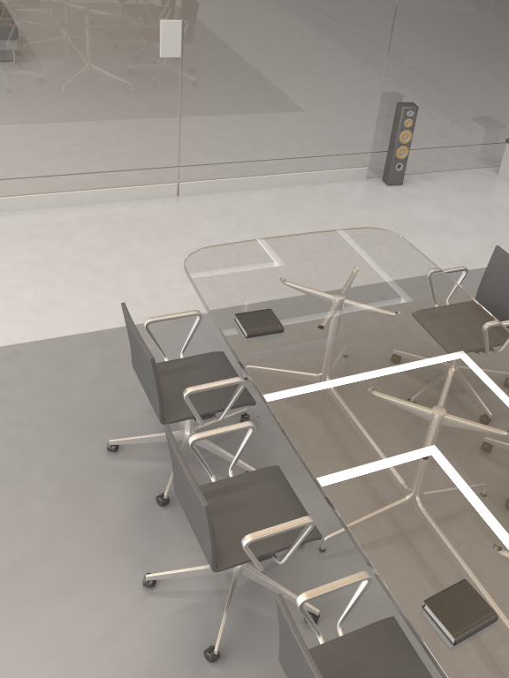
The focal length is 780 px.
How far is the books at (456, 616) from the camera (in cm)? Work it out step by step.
Edges: (436, 624), (482, 596)
Physical span ≈ 16.9 cm
Span in pixels = √((482 − 436)² + (624 − 596)²) = 54 px
Distance = focal length × physical span / span in pixels = 780 × 16.9 / 54 = 244.1 cm
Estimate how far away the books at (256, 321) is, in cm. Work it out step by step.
Edges: (237, 326), (278, 319)
Physical span ≈ 19.3 cm
Span in pixels = √((278 − 237)² + (326 − 319)²) = 42 px
Distance = focal length × physical span / span in pixels = 780 × 19.3 / 42 = 358.4 cm
